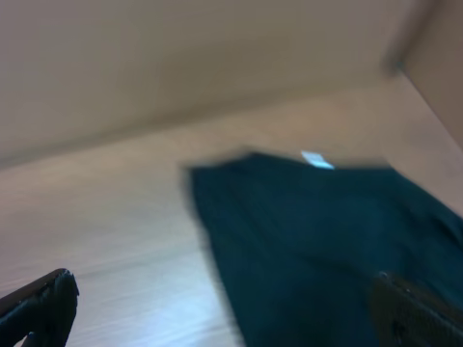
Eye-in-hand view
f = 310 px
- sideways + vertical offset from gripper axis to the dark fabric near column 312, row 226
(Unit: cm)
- Aligning the claw with the dark fabric near column 312, row 226 in the end effector's frame takes 10.2 cm right and 13.5 cm down.
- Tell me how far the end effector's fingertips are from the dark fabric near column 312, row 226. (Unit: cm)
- It measures 28.5 cm.
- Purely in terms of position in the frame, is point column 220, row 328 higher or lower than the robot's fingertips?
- In the frame, point column 220, row 328 appears lower than the robot's fingertips.
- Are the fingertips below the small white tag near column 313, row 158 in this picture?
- Yes.
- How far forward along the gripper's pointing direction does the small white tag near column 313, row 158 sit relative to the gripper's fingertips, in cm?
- 30.2 cm.
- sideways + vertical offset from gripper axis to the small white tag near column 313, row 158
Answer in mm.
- It's 116 mm right and 80 mm down in the gripper's frame.
